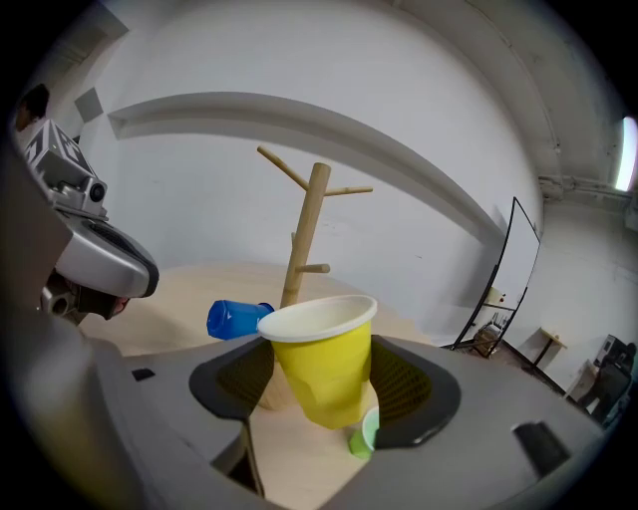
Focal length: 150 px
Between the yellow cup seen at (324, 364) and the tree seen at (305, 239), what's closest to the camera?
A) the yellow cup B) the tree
A)
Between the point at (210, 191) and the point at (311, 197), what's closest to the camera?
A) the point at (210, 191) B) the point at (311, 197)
B)
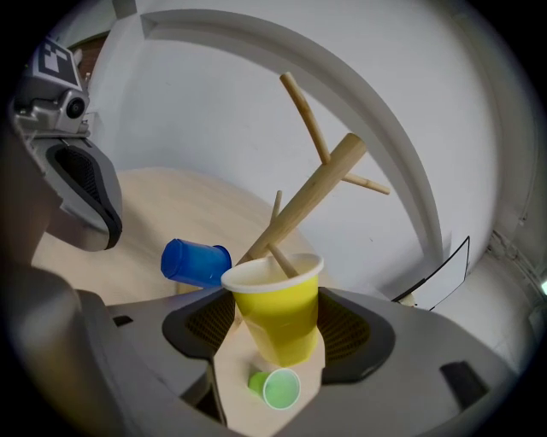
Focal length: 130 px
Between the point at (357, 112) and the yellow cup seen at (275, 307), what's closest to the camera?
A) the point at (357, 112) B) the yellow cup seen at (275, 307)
B)
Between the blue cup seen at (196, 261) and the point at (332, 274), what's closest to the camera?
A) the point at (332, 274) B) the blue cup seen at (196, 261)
B)
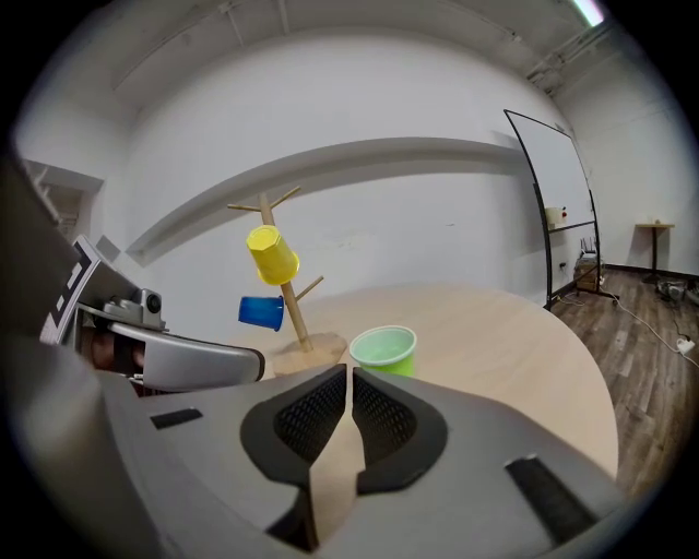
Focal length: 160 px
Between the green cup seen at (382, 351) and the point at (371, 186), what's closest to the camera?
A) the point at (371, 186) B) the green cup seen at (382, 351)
B)
